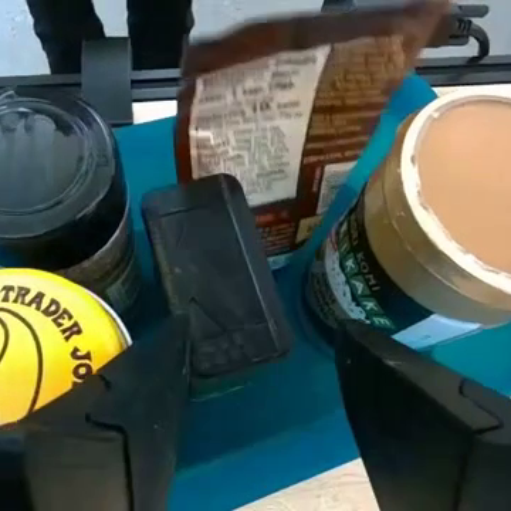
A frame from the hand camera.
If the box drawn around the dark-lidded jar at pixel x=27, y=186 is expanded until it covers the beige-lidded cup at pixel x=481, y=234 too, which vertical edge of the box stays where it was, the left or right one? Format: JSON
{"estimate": "left"}
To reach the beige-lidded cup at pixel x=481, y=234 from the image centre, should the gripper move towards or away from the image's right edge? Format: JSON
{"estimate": "towards"}
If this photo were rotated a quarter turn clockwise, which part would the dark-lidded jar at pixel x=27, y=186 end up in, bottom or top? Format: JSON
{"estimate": "top"}
